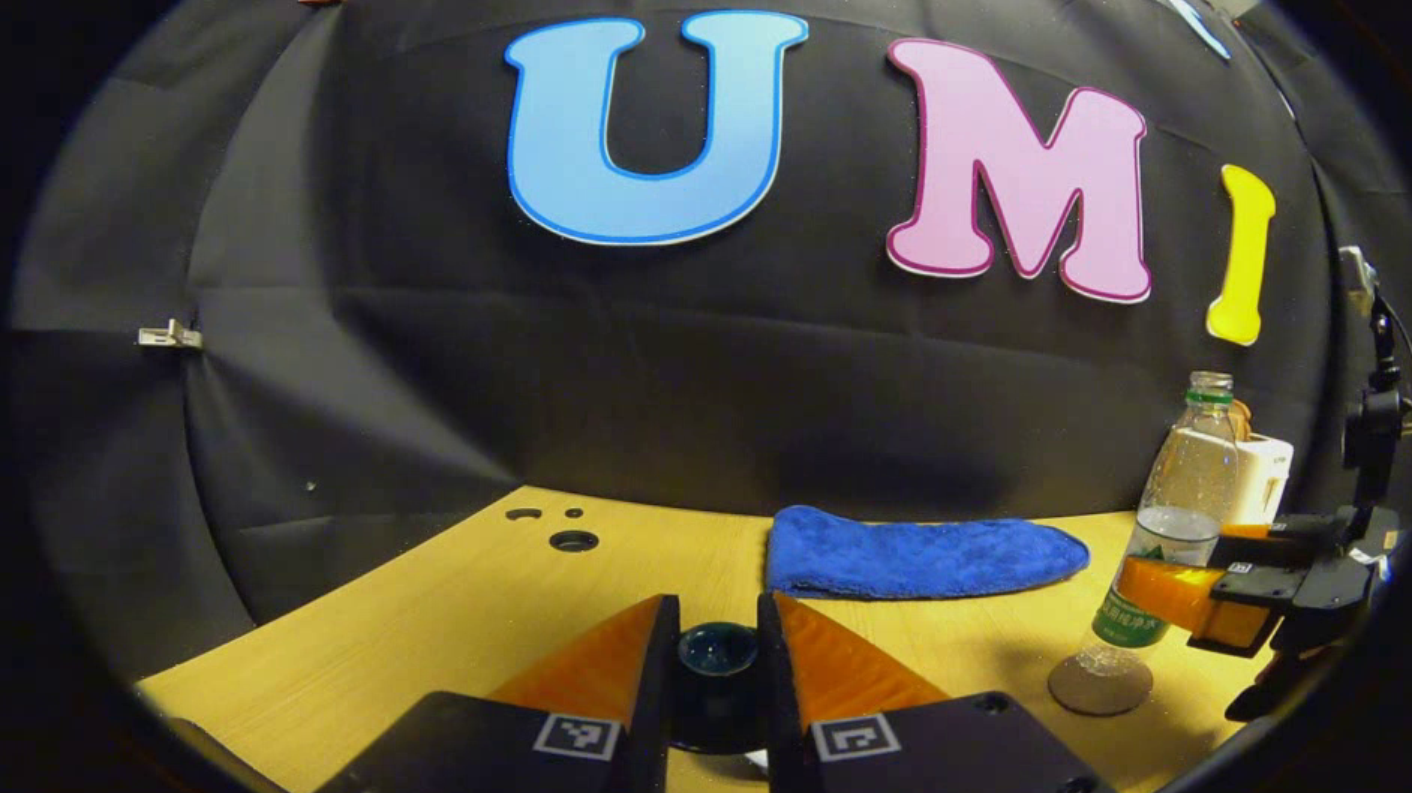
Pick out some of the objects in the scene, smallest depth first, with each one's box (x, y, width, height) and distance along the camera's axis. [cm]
1. pink letter M: [887, 39, 264, 264], 37.7 cm
2. blue letter U: [505, 10, 304, 234], 43.1 cm
3. blue cloth: [766, 505, 324, 95], 44.4 cm

